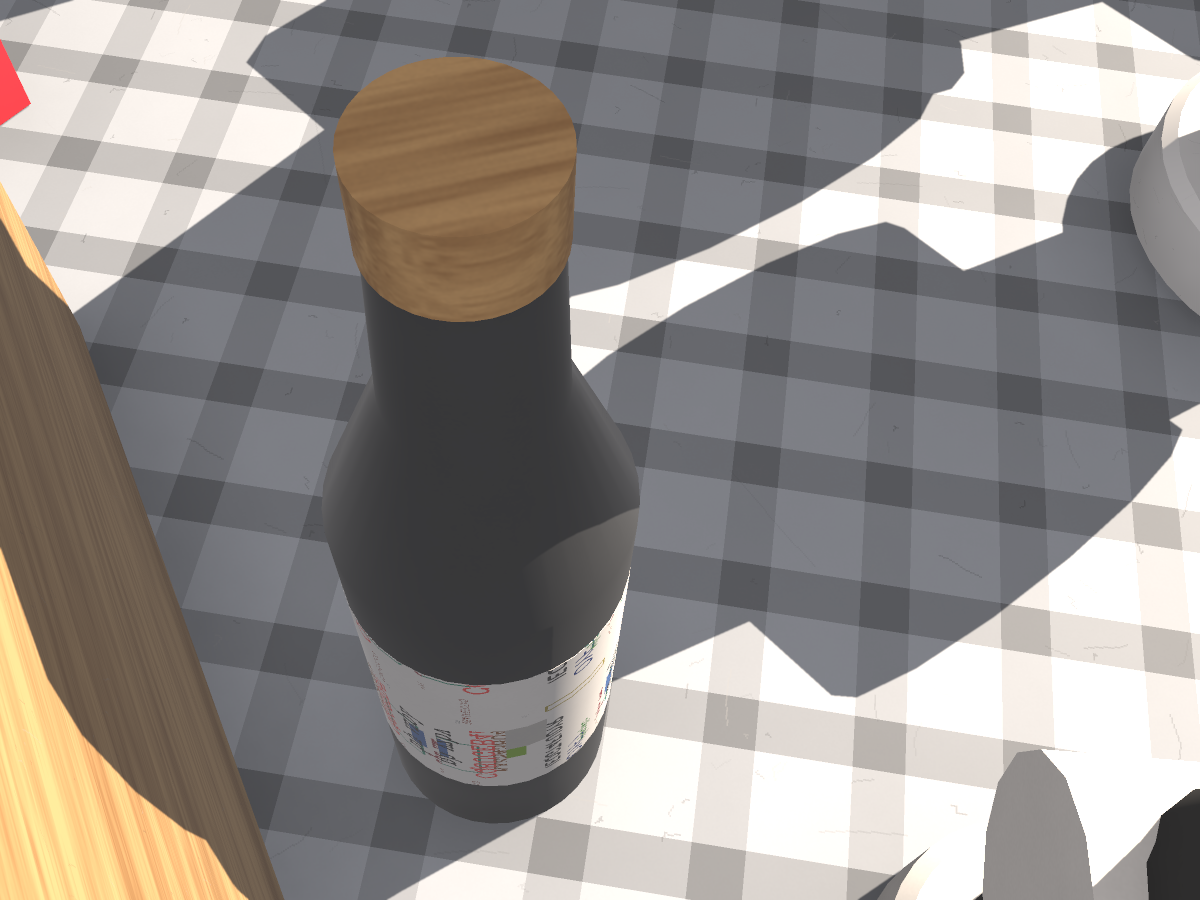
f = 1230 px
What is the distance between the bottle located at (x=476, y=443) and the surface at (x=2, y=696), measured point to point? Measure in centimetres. 7.4 centimetres
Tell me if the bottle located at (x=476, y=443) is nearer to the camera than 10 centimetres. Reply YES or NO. NO
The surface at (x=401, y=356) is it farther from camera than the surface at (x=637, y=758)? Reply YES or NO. NO
